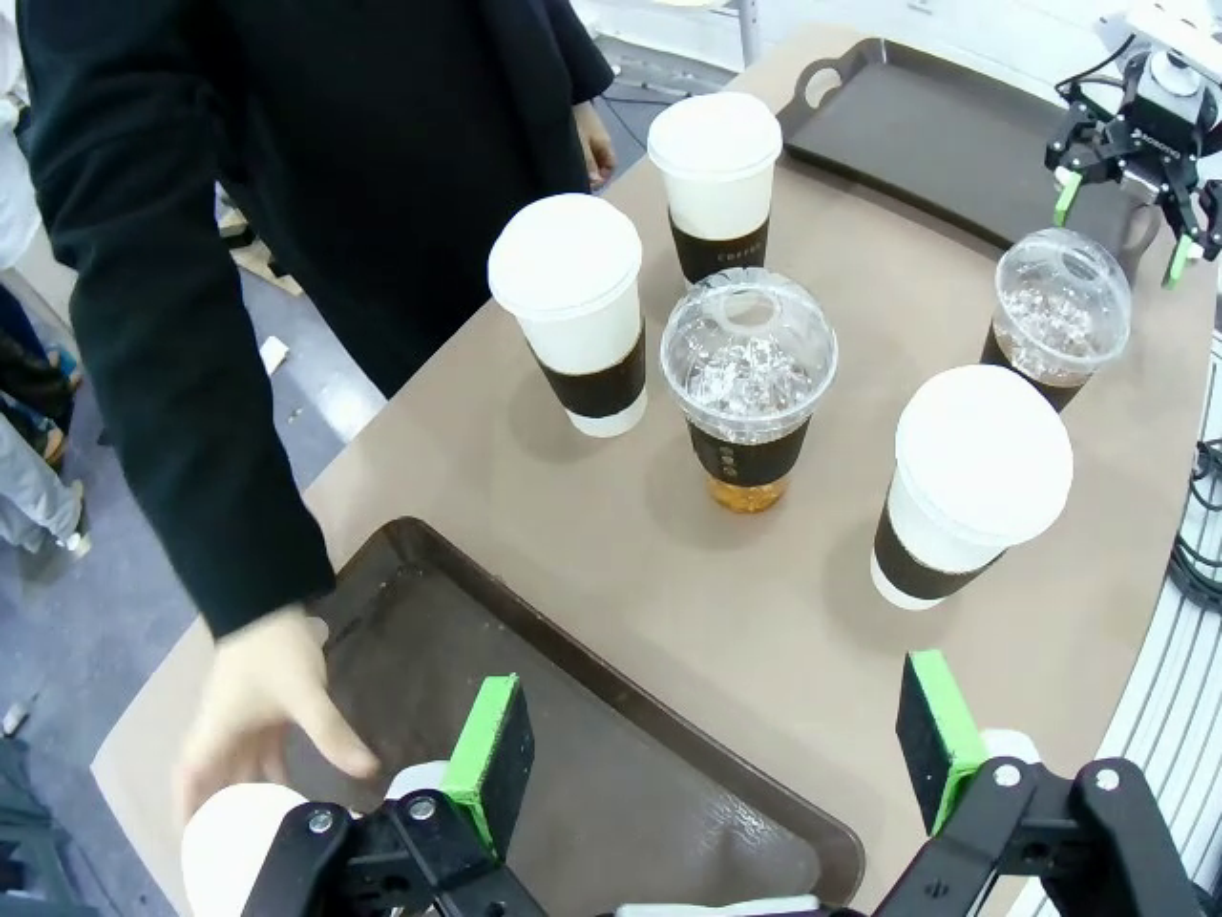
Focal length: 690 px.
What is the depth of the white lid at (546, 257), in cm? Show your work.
True size: about 8.7 cm
Endpoints: (489, 257), (640, 257)
Apparent size = 640 - 489 = 151 px
Distance = focal length * true size / apparent size = 690 * 8.7 / 151 = 39.8 cm
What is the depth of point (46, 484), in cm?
155.6
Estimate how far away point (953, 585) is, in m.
0.363
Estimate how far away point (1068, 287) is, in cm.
32.8
